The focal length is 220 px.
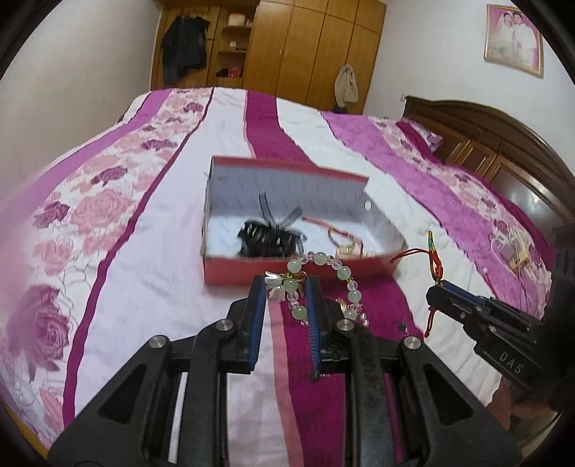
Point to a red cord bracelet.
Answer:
[339, 231]

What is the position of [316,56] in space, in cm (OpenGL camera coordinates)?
(38.3, 202.1, -198.9)

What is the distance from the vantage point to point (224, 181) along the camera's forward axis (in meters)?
0.32

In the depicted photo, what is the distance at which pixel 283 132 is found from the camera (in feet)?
2.91

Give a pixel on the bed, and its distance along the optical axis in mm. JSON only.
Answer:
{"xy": [144, 287], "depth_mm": 194}

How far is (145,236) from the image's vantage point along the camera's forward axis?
0.832 ft

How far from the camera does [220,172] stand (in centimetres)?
30.5

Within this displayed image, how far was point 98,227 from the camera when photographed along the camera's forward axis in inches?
9.45

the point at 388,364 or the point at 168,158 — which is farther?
the point at 168,158

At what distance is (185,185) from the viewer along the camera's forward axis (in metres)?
0.37

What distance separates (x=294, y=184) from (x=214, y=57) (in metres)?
2.98

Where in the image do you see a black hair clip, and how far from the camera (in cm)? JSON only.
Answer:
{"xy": [270, 237], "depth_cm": 24.8}

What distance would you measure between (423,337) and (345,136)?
1043 millimetres

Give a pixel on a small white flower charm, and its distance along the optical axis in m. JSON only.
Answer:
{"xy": [275, 291], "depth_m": 0.120}

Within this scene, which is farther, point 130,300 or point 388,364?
point 130,300

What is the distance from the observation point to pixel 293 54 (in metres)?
1.95

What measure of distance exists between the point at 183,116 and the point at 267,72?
1.78 meters

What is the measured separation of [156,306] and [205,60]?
10.408ft

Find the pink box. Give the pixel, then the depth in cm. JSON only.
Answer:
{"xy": [239, 272], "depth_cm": 21.5}

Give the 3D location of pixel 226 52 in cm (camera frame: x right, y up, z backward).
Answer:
(-74.3, 230.2, -213.8)

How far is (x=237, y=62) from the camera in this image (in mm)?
2232

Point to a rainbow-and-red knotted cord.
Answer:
[433,259]

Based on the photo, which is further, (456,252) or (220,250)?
(456,252)
